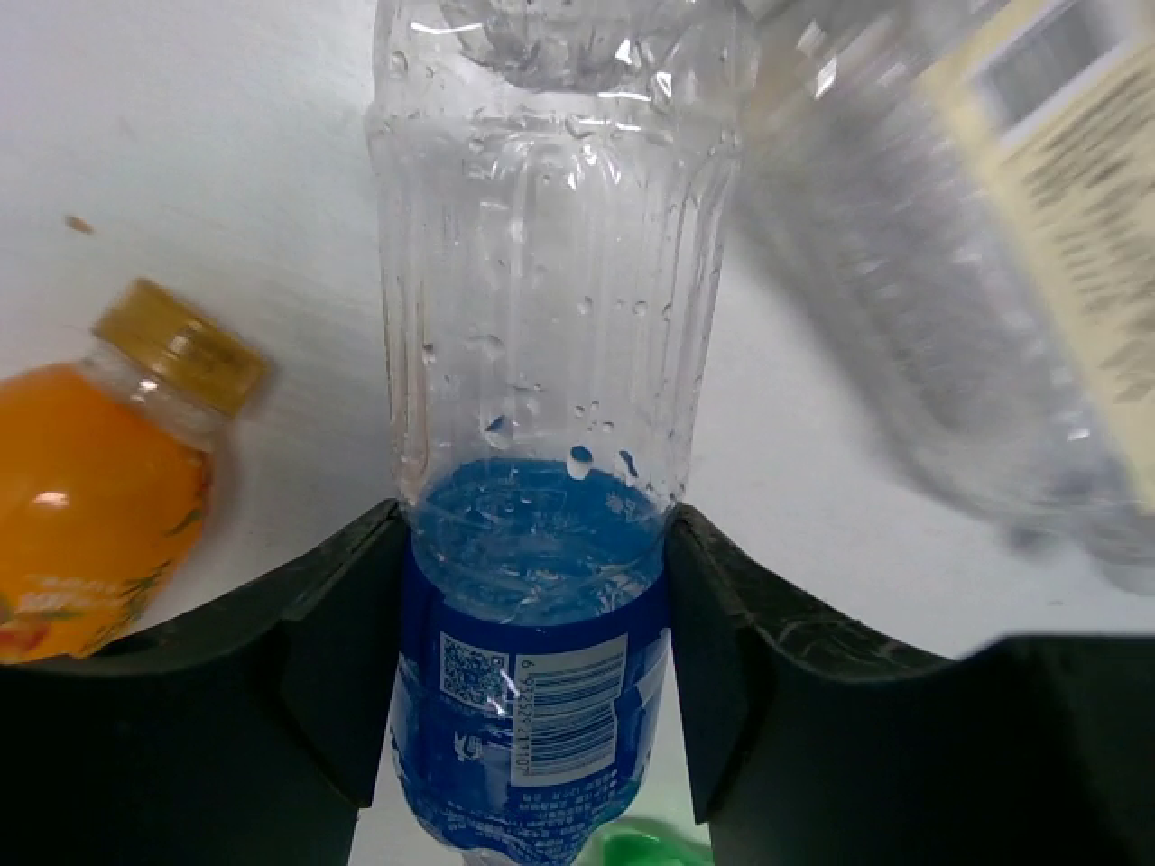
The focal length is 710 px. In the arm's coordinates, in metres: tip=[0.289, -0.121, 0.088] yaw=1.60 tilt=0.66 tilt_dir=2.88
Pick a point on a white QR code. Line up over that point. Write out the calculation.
White QR code: pixel (473, 673)
Spot straight below the gripper: (538, 519)
Error right in the image ≈ -0.016 m
Error up in the image ≈ -0.017 m
Image right, in the arm's axes = (cos(yaw), sin(yaw)) = (cos(1.60), sin(1.60)) = (-0.029, 1.000)
Image up, in the arm's axes = (-sin(yaw), cos(yaw)) = (-1.000, -0.029)
Move = error right · image right + error up · image up = -0.016 · (-0.029, 1.000) + (-0.017) · (-1.000, -0.029) = (0.017, -0.016) m
New position = tip + move = (0.289, -0.121) + (0.017, -0.016) = (0.306, -0.137) m
Length of the move = √(0.017² + (-0.016)²) = 0.023 m
Lined up already (within 0.02 m)? 0.023 ≥ 0.02, so no
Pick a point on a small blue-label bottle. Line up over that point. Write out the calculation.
Small blue-label bottle: pixel (533, 724)
Spot straight below the gripper: (538, 519)
Error right in the image ≈ -0.007 m
Error up in the image ≈ -0.027 m
Image right, in the arm's axes = (cos(yaw), sin(yaw)) = (cos(1.60), sin(1.60)) = (-0.029, 1.000)
Image up, in the arm's axes = (-sin(yaw), cos(yaw)) = (-1.000, -0.029)
Move = error right · image right + error up · image up = -0.007 · (-0.029, 1.000) + (-0.027) · (-1.000, -0.029) = (0.027, -0.006) m
New position = tip + move = (0.289, -0.121) + (0.027, -0.006) = (0.316, -0.127) m
Length of the move = √(0.027² + (-0.006)²) = 0.028 m
Lined up already (within 0.02 m)? 0.028 ≥ 0.02, so no
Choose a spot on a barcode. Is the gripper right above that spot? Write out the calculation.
Barcode: pixel (574, 720)
Spot straight below the gripper: (538, 519)
Error right in the image ≈ 0.001 m
Error up in the image ≈ -0.027 m
Image right, in the arm's axes = (cos(yaw), sin(yaw)) = (cos(1.60), sin(1.60)) = (-0.029, 1.000)
Image up, in the arm's axes = (-sin(yaw), cos(yaw)) = (-1.000, -0.029)
Move = error right · image right + error up · image up = 0.001 · (-0.029, 1.000) + (-0.027) · (-1.000, -0.029) = (0.027, 0.002) m
New position = tip + move = (0.289, -0.121) + (0.027, 0.002) = (0.316, -0.119) m
Length of the move = √(0.027² + 0.002²) = 0.027 m
Lined up (within 0.02 m)? 0.027 ≥ 0.02, so no
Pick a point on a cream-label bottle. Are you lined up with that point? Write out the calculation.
Cream-label bottle: pixel (1056, 172)
Spot straight below the gripper: (538, 519)
Error right in the image ≈ 0.115 m
Error up in the image ≈ 0.072 m
Image right, in the arm's axes = (cos(yaw), sin(yaw)) = (cos(1.60), sin(1.60)) = (-0.029, 1.000)
Image up, in the arm's axes = (-sin(yaw), cos(yaw)) = (-1.000, -0.029)
Move = error right · image right + error up · image up = 0.115 · (-0.029, 1.000) + 0.072 · (-1.000, -0.029) = (-0.075, 0.113) m
New position = tip + move = (0.289, -0.121) + (-0.075, 0.113) = (0.214, -0.008) m
Length of the move = √((-0.075)² + 0.113²) = 0.136 m
Lined up (within 0.02 m)? 0.136 ≥ 0.02, so no
